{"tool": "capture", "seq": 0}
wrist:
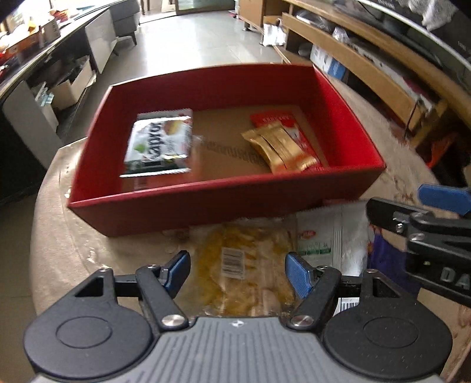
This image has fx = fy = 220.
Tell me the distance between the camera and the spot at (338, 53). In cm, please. 44
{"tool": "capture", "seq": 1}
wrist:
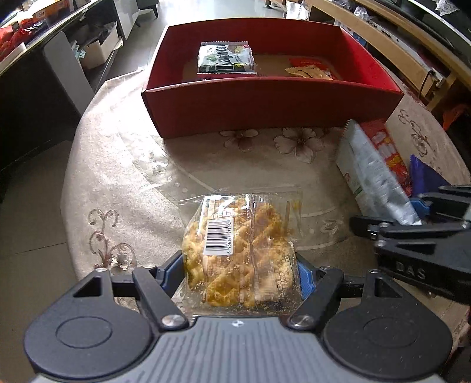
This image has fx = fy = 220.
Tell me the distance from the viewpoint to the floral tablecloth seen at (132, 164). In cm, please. 21
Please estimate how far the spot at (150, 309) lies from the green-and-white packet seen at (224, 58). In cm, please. 22
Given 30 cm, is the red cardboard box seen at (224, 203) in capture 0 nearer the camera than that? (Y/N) Y
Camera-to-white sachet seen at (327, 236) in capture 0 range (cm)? 17
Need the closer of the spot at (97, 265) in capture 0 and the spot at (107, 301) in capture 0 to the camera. spot at (107, 301) in capture 0
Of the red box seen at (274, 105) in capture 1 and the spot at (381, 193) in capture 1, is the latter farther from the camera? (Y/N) N
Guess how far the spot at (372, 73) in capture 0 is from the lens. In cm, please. 36
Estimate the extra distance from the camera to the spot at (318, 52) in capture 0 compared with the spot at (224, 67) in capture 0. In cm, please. 40
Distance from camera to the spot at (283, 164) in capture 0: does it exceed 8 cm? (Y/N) Y
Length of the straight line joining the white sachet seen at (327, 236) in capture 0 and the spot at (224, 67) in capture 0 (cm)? 22
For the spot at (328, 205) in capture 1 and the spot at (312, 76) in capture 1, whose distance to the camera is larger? spot at (312, 76) in capture 1
